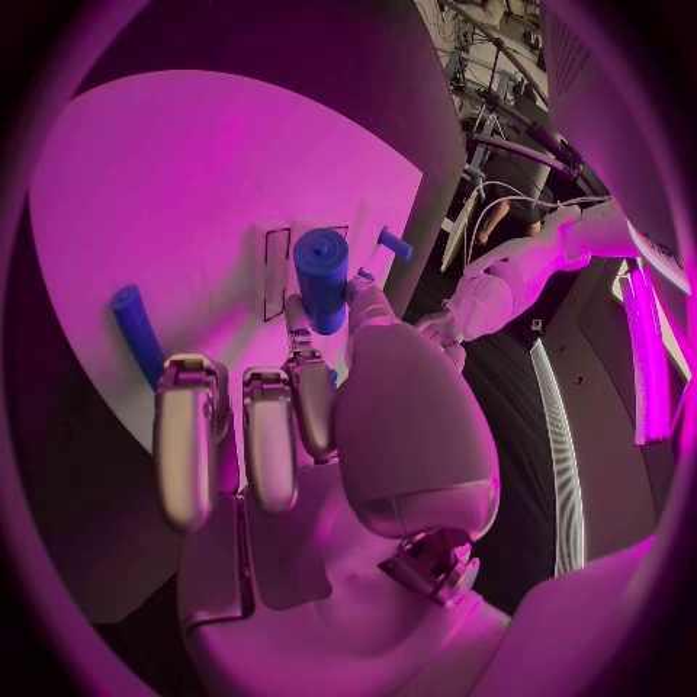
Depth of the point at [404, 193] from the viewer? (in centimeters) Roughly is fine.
Roughly 23 cm.

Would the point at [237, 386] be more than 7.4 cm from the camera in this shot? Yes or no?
Yes.

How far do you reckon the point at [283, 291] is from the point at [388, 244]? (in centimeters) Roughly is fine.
They're about 15 cm apart.

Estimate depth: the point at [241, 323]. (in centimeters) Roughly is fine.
Roughly 13 cm from the viewpoint.

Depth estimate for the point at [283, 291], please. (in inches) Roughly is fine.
5 in or so.

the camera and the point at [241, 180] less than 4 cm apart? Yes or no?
No.

